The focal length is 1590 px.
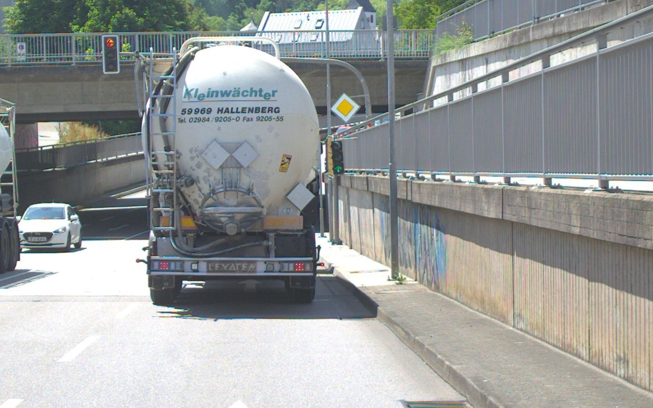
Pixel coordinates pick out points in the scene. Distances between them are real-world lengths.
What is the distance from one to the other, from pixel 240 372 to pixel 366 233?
3111cm

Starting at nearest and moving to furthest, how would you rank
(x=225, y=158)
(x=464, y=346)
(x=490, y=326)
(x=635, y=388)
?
(x=635, y=388)
(x=464, y=346)
(x=490, y=326)
(x=225, y=158)

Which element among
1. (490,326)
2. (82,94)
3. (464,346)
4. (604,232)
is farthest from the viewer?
(82,94)

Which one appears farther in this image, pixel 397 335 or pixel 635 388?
pixel 397 335

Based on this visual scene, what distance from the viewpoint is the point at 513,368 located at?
13309mm

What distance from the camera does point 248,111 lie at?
849 inches

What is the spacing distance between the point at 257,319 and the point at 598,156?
8.58 m

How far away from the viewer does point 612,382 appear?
12.1 meters

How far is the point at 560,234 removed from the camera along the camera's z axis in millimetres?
14867

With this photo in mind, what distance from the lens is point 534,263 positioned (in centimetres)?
1633

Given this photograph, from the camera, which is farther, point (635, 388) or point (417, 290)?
point (417, 290)

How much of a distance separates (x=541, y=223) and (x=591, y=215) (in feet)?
7.37

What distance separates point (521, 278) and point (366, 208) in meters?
28.1

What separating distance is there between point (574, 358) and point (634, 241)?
274 cm

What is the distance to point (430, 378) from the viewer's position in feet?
46.5

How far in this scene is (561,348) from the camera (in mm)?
14813

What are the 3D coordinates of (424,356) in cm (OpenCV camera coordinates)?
(98, 152, 1597)

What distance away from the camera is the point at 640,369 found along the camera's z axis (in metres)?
11.8

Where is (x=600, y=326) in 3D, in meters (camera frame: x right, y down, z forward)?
(2.27, 1.00, 13.20)

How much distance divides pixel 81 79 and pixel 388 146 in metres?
28.0

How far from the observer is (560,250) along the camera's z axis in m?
14.9

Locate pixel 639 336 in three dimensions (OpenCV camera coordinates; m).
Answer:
(2.30, 0.97, 11.74)

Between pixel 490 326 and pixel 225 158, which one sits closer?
pixel 490 326
